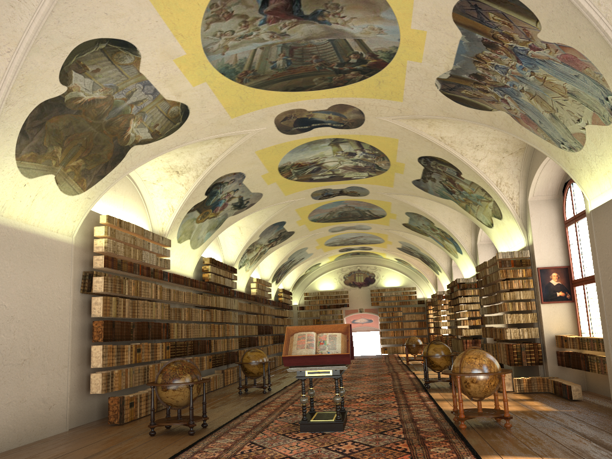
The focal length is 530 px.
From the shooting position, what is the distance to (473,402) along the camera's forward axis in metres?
12.8

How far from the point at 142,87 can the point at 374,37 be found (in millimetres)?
4660

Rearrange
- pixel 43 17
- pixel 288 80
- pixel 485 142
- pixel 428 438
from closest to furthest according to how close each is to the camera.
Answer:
1. pixel 43 17
2. pixel 428 438
3. pixel 288 80
4. pixel 485 142

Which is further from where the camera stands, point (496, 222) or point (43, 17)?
point (496, 222)

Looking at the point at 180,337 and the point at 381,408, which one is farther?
the point at 180,337

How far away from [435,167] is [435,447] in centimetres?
1027

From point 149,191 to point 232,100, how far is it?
195 inches

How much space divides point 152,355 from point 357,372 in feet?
37.2

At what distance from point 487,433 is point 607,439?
181cm

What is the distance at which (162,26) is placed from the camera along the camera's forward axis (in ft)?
30.1

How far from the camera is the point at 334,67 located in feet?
37.8

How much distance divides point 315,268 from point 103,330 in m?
29.6

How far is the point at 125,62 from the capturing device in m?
9.65

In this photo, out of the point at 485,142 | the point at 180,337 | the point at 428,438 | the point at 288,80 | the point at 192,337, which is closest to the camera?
the point at 428,438

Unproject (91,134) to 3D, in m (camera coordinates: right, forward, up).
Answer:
(-4.36, 10.77, 2.14)

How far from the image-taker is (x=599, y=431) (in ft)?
29.1

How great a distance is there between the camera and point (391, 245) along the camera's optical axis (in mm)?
34209

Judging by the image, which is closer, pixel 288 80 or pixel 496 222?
pixel 288 80

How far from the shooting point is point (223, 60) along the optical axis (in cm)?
1071

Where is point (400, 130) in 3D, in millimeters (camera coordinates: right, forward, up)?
(2601, 14552, 3007)

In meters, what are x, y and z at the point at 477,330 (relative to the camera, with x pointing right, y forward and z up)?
(7.15, 22.13, -3.76)

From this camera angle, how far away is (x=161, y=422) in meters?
10.3

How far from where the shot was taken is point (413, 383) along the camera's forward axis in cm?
1754
